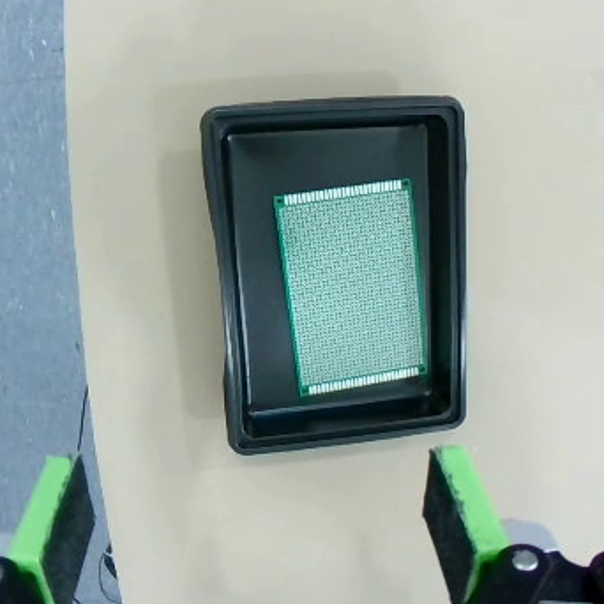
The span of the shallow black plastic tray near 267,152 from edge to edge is 5.2 in.
